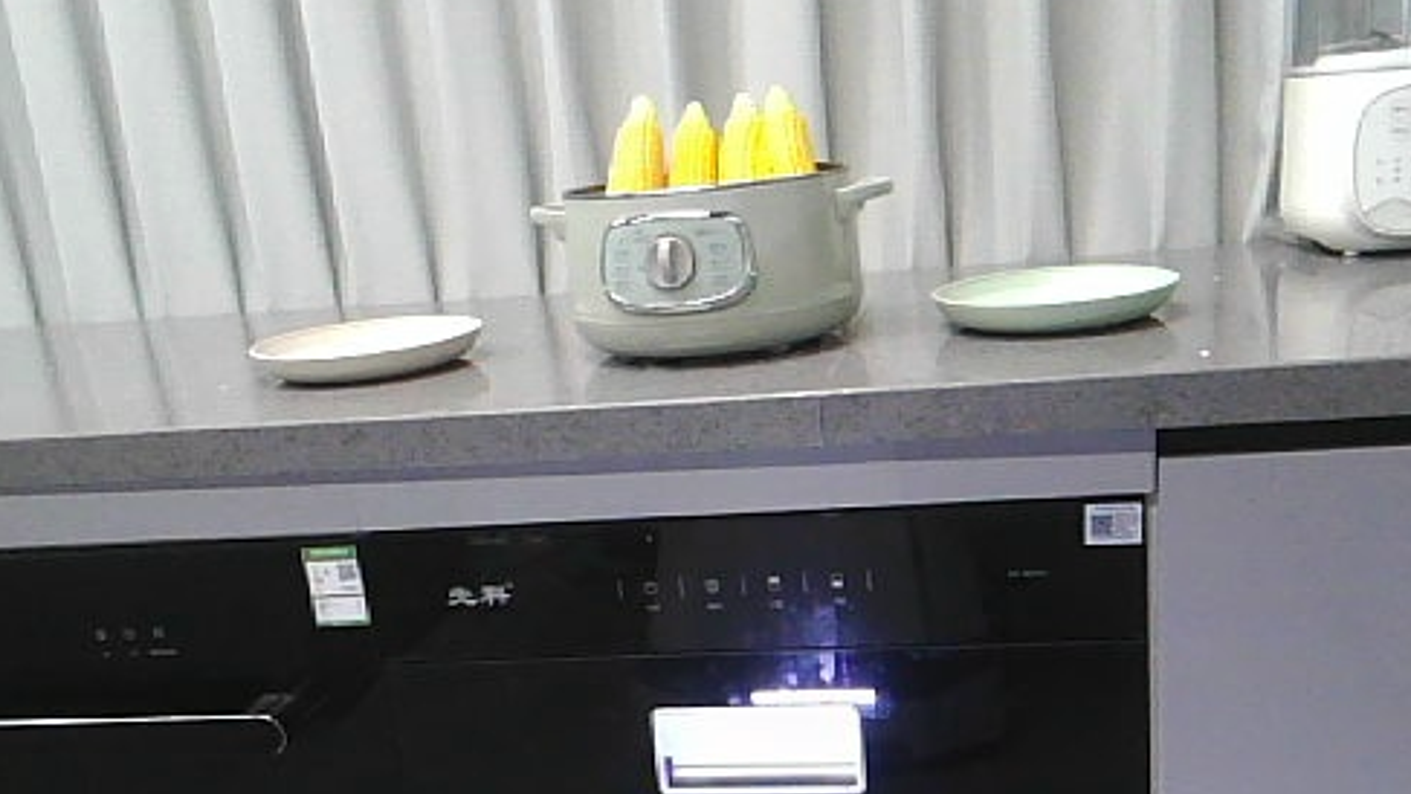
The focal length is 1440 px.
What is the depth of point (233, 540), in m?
1.11
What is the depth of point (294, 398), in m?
1.15
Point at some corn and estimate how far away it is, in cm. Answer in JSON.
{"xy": [693, 143], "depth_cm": 124.7}
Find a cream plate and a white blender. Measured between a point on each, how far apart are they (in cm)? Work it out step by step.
Cream plate: pixel (1093, 294), depth ≈ 120.7 cm
White blender: pixel (1406, 114), depth ≈ 127.1 cm
Difference across the image ≈ 33.3 cm
Depth difference = 127.1 - 120.7 = 6.4 cm
Straight-line distance = √(difference across the image² + depth difference²) = √(33.3² + 6.4²) = 33.9 cm
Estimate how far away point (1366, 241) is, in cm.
133.2
